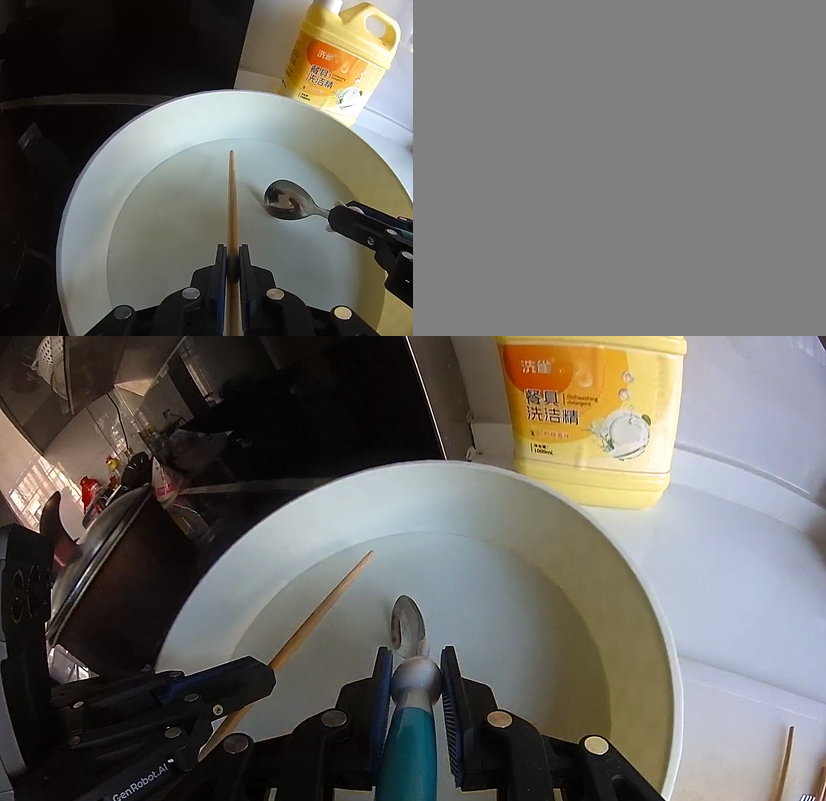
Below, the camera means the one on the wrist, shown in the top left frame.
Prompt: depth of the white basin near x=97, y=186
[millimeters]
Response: approximately 139 millimeters

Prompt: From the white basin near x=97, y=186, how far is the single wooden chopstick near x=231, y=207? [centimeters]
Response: approximately 9.6 centimeters

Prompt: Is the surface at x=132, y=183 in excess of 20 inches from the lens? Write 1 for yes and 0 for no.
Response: 0

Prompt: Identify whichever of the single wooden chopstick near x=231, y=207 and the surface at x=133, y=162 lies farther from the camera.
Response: the surface at x=133, y=162

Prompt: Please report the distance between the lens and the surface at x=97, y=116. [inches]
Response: approximately 11.5 inches

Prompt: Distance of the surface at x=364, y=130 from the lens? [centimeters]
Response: approximately 34.6 centimeters

